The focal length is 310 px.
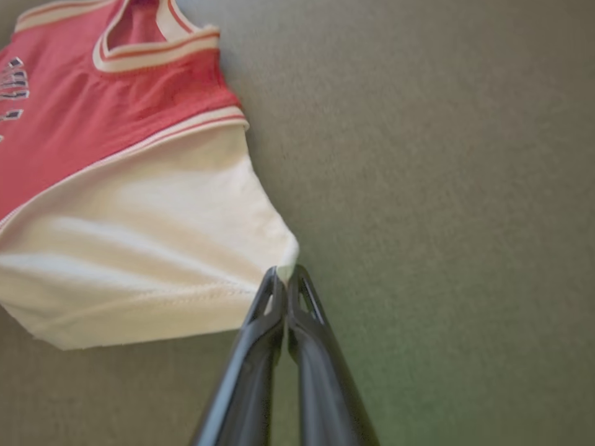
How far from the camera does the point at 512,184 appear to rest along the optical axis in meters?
0.16

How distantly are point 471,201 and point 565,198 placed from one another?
4.4 cm

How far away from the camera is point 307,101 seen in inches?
7.93

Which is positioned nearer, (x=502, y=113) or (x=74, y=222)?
(x=74, y=222)

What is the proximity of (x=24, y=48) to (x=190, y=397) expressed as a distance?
1.104ft

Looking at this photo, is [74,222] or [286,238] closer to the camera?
[286,238]

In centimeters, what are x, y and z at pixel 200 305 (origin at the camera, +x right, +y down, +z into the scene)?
(-3.9, 3.3, 12.4)

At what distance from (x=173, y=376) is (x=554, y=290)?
0.18 m

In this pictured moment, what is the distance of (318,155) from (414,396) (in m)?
0.13

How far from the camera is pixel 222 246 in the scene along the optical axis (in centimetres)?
13.2

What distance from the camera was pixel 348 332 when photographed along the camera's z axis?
0.472ft

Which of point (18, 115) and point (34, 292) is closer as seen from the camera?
point (34, 292)

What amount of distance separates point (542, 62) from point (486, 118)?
0.06m

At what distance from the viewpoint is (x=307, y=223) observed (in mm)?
166

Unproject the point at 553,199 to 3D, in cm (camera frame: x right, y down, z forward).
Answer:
(12.5, -1.1, 15.4)

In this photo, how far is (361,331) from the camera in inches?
5.64

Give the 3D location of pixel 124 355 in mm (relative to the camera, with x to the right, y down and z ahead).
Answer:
(-88, 68, 151)

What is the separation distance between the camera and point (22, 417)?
0.15 metres

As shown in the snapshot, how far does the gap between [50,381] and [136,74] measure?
0.648ft

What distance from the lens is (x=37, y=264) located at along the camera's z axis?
0.14 m

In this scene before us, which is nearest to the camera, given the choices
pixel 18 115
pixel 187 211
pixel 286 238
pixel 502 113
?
pixel 286 238

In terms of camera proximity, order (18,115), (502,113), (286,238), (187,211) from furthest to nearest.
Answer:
(18,115) > (502,113) > (187,211) > (286,238)

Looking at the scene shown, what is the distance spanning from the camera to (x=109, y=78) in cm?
21.2
